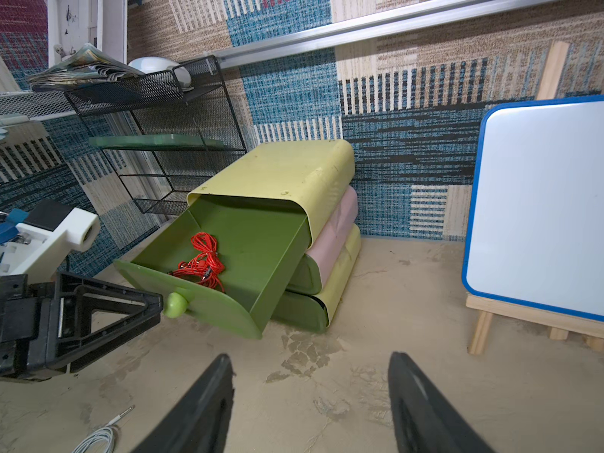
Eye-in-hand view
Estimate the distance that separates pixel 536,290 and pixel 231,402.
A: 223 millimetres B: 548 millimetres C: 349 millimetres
C
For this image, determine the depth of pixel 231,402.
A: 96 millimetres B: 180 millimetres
A
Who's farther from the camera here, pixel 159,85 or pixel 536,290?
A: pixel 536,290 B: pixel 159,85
B
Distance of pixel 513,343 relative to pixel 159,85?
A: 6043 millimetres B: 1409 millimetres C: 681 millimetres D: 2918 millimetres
C
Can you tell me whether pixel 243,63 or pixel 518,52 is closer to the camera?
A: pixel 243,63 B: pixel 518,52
B
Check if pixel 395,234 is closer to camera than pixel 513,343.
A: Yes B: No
B
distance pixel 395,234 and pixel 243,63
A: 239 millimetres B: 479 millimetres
B
